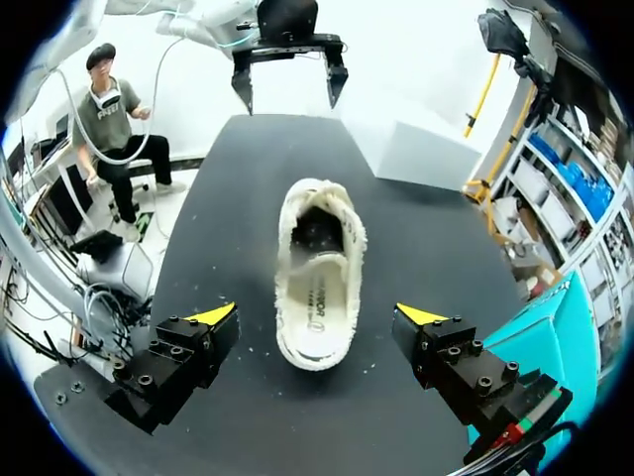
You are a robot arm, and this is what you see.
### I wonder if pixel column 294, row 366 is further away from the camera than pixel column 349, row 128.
no

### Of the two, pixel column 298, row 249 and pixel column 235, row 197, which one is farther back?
pixel column 235, row 197

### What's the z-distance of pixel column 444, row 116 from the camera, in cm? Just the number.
137.8

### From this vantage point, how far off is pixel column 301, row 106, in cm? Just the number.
131.5

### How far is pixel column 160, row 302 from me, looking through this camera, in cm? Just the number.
19.9

